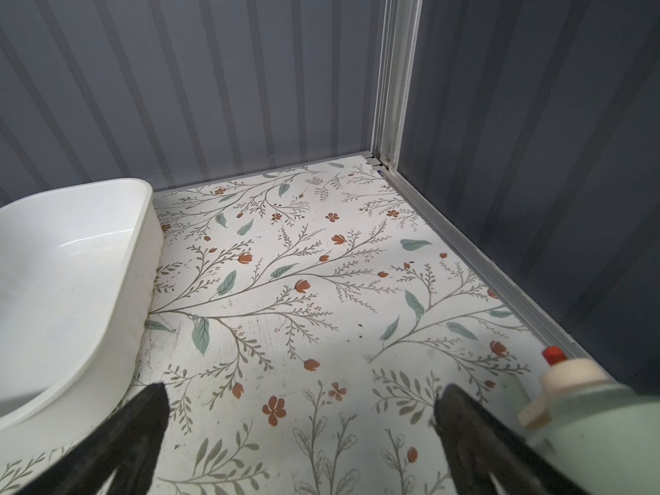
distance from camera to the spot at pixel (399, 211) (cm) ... 35.4
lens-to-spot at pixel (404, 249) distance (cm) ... 30.8
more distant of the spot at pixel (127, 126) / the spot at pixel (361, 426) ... spot at pixel (127, 126)
